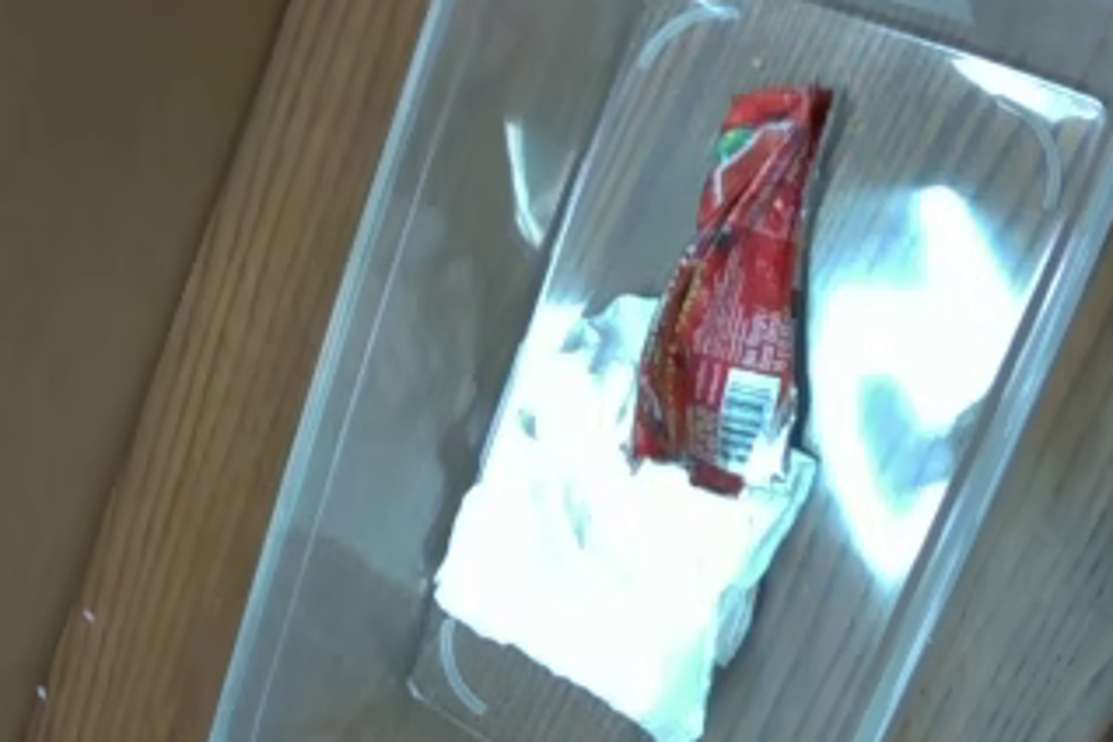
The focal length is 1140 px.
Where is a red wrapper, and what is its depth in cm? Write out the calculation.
Pixel: (715, 407)
Endpoints: (707, 486), (751, 93)
Size in the image = √((751 − 707)² + (486 − 93)²) = 395 px
True size ≈ 12.8 cm
Depth = focal length × true size ÷ size in the image = 1140 × 12.8 ÷ 395 = 36.9 cm
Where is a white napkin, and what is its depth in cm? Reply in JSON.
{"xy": [607, 561], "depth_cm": 38.9}
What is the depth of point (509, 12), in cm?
33.3
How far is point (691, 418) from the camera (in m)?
0.35
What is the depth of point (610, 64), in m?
0.39
